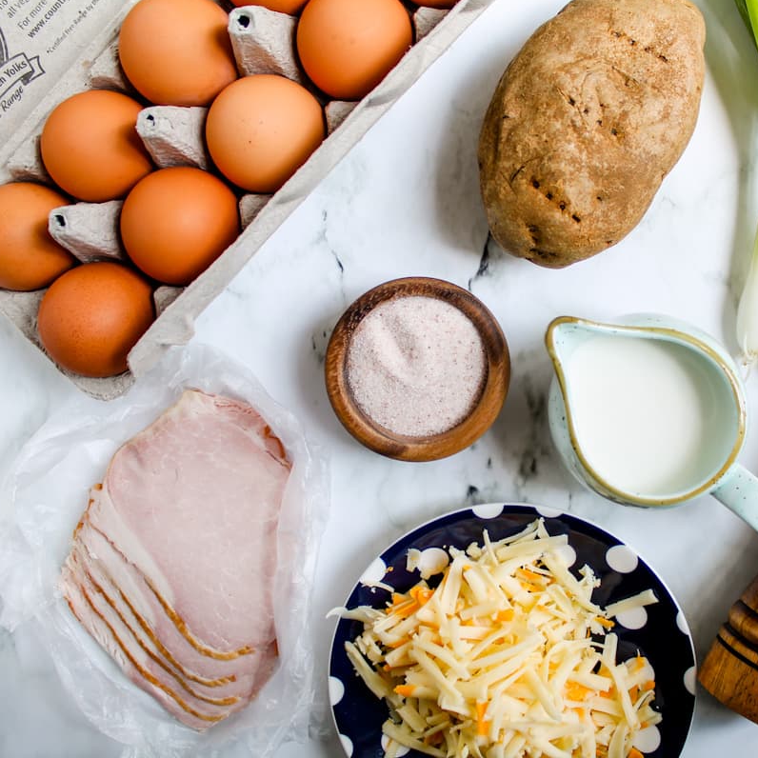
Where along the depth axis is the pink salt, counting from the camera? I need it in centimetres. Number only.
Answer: 34.7
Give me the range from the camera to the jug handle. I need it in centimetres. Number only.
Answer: 33.7
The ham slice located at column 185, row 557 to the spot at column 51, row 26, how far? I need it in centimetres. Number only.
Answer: 23.3
